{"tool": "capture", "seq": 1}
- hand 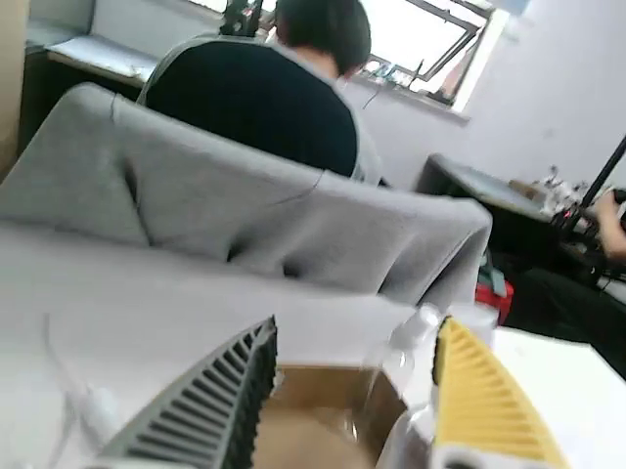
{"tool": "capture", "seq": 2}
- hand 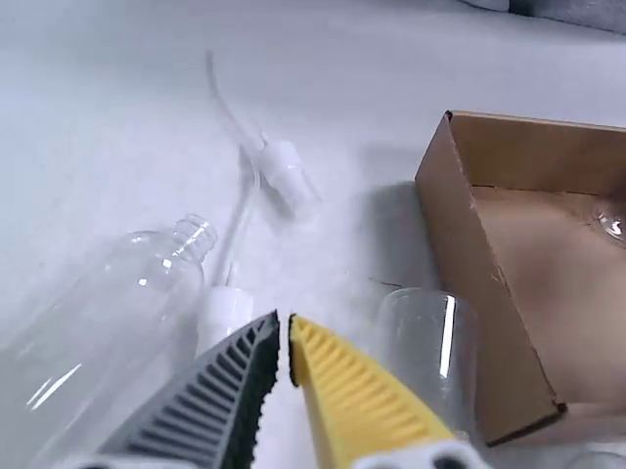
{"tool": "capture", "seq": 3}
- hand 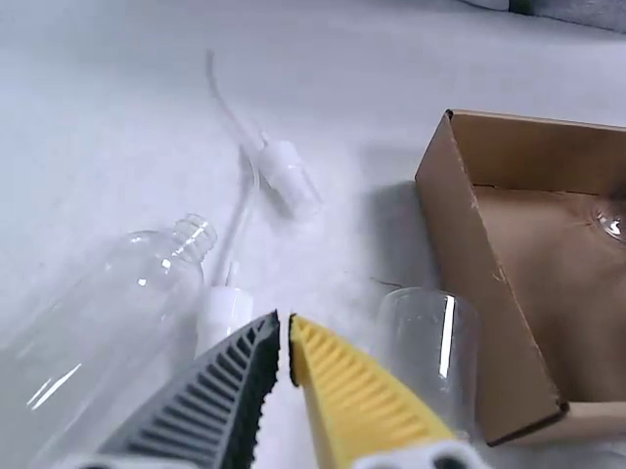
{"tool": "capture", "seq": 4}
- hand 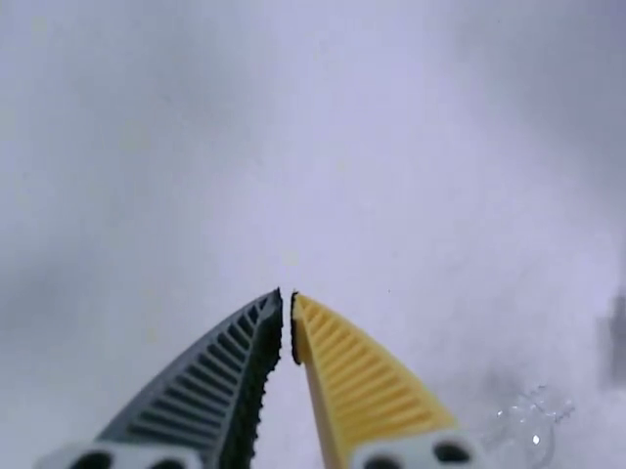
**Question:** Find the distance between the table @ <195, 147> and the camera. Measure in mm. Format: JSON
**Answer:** {"value_mm": 271}

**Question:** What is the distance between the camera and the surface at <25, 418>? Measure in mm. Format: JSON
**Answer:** {"value_mm": 242}

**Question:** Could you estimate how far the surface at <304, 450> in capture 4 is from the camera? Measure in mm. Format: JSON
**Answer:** {"value_mm": 241}

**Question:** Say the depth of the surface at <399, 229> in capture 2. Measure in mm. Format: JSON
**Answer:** {"value_mm": 249}

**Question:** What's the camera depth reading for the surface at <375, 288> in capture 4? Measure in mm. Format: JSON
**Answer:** {"value_mm": 257}

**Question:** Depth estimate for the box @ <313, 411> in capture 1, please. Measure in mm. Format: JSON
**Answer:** {"value_mm": 396}

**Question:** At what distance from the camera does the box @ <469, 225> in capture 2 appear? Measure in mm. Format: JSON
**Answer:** {"value_mm": 213}

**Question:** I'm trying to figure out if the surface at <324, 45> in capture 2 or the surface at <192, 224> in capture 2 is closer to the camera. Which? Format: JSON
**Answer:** {"value": "surface at <192, 224> in capture 2"}

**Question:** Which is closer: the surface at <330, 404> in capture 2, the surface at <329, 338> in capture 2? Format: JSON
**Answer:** {"value": "surface at <330, 404> in capture 2"}

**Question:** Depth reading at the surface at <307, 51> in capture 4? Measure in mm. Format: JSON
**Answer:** {"value_mm": 283}

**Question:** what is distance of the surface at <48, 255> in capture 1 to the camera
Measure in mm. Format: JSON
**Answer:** {"value_mm": 464}

